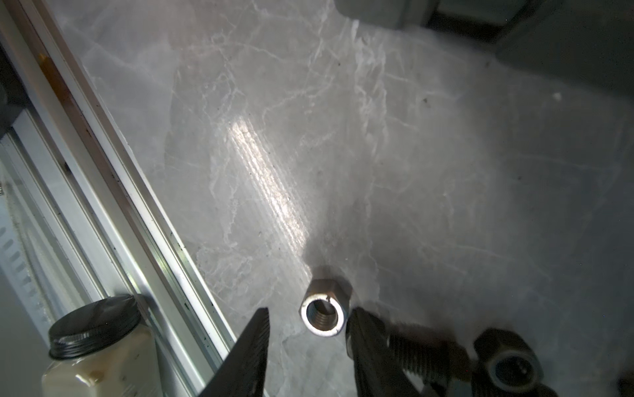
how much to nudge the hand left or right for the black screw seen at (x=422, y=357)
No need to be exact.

Roughly 5 cm to the right for the black screw seen at (x=422, y=357).

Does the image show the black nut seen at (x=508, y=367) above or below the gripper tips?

In the image, the black nut seen at (x=508, y=367) is below the gripper tips.

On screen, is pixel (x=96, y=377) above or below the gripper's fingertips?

In the photo, pixel (x=96, y=377) is below the gripper's fingertips.

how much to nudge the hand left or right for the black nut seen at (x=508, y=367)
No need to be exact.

Roughly 9 cm to the right for the black nut seen at (x=508, y=367).

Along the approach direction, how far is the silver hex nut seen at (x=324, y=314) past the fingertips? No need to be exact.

Something like 2 cm.

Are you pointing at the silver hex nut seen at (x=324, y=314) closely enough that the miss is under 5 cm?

yes

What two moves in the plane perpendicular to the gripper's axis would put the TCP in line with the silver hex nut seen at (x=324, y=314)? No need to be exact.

Aligning the claw with the silver hex nut seen at (x=324, y=314) in the end effector's frame takes 1 cm to the right and 2 cm down.

